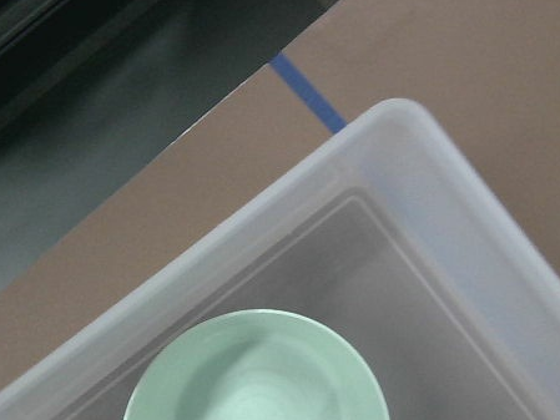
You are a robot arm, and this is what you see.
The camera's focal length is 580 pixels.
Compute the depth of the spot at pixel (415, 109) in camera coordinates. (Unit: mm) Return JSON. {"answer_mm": 222}
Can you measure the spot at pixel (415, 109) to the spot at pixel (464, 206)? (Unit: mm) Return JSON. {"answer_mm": 46}
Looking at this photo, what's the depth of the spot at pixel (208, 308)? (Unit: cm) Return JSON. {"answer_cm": 30.7}
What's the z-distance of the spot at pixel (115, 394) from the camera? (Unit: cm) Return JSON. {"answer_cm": 29.9}
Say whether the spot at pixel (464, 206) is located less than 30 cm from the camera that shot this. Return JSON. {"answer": true}
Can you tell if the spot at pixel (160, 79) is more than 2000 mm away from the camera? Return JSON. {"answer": false}
